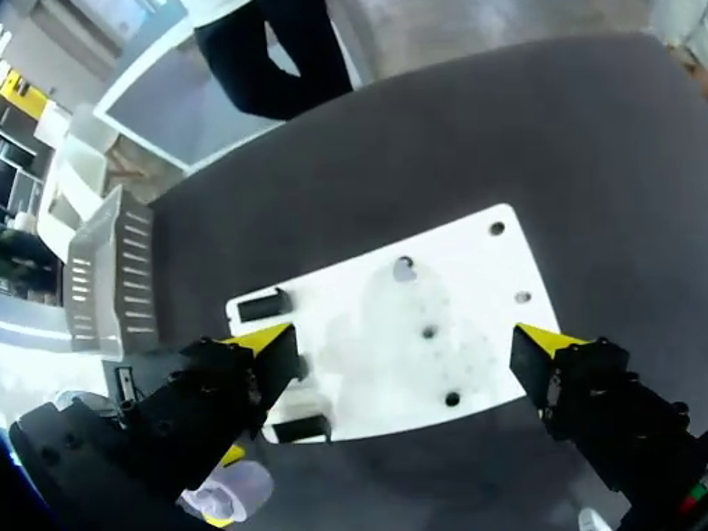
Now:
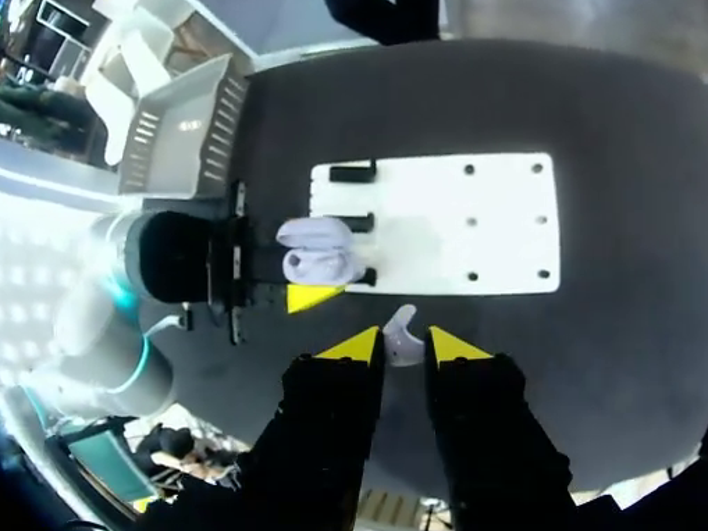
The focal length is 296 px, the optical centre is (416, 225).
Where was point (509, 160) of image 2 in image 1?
[458, 228]
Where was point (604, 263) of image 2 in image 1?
[620, 311]
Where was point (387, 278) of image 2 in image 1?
[344, 426]
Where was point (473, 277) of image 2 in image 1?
[453, 400]
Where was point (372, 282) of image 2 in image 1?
[327, 434]
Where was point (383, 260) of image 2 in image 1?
[332, 405]
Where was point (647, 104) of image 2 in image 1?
[604, 86]
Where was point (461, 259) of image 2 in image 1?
[430, 381]
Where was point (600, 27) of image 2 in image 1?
[513, 31]
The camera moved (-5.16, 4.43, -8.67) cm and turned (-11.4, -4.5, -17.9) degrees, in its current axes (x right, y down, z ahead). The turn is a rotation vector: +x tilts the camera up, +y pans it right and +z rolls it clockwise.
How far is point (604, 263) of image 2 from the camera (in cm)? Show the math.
Same point in image 1: (620, 311)
Lens distortion: too large to triangulate
Depth by eye ≈ 29.4 cm
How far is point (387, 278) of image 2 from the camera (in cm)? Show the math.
Same point in image 1: (344, 426)
Lens distortion: too large to triangulate
Depth by eye ≈ 33.4 cm
